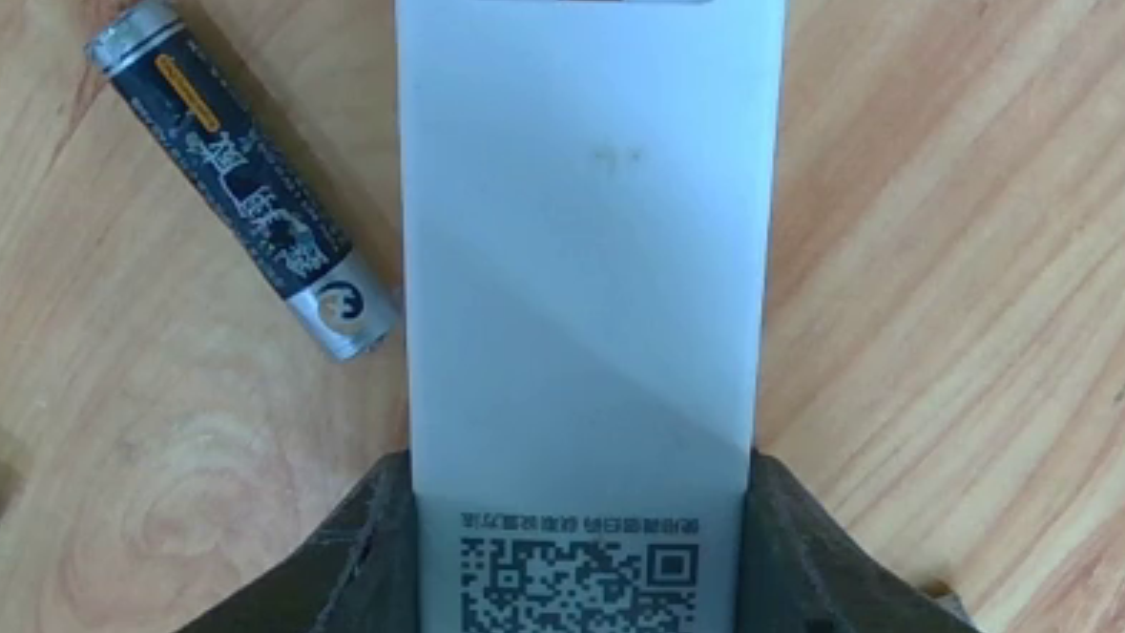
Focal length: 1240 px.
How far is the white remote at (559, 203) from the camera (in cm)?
11.5
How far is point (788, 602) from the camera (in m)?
0.101
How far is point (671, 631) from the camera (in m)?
0.132
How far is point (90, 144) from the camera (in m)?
0.135
